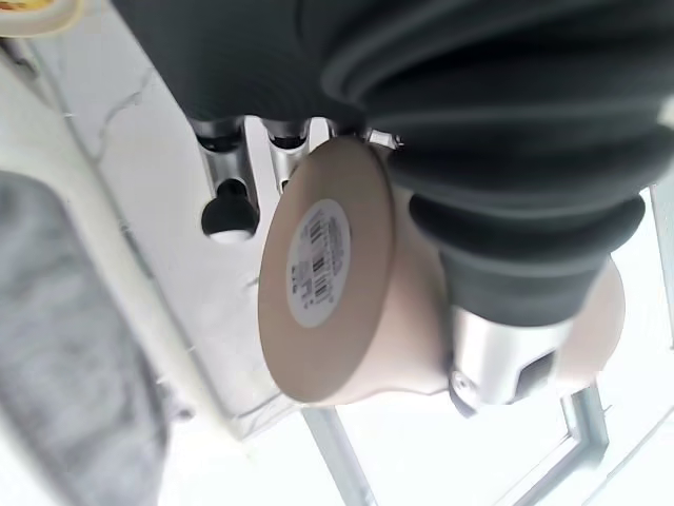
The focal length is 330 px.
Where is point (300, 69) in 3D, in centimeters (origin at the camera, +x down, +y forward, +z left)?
(-4.3, 7.0, 0.9)

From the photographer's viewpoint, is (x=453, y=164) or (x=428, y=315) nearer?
(x=453, y=164)

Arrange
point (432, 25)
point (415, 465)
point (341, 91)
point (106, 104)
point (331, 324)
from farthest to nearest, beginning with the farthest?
point (415, 465) > point (106, 104) > point (331, 324) > point (341, 91) > point (432, 25)

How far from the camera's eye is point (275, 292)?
123 mm

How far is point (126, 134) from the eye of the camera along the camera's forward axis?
59.1 cm

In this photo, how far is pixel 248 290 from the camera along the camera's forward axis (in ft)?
2.244

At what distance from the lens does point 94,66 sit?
566 millimetres

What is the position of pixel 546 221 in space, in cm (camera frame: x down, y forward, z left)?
(-0.8, 5.6, -3.4)

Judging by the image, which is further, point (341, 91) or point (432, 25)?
point (341, 91)

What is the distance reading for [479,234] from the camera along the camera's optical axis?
6.0 centimetres

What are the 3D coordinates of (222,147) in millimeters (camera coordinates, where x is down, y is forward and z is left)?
(-47, 126, 45)

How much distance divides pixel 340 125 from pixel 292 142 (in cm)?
3.2

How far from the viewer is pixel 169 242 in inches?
24.65

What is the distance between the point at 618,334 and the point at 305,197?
4.38 inches

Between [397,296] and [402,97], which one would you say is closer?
[402,97]

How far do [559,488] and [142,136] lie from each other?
1937mm

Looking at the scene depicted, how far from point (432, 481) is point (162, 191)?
4.370 ft

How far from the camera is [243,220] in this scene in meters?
0.136

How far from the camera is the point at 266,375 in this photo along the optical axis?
715 mm

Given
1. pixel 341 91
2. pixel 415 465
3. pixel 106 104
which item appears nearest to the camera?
pixel 341 91

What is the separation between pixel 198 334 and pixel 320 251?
62.7 cm

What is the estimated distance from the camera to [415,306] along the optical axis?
0.079 metres

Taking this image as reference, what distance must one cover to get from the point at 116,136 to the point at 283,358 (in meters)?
0.663
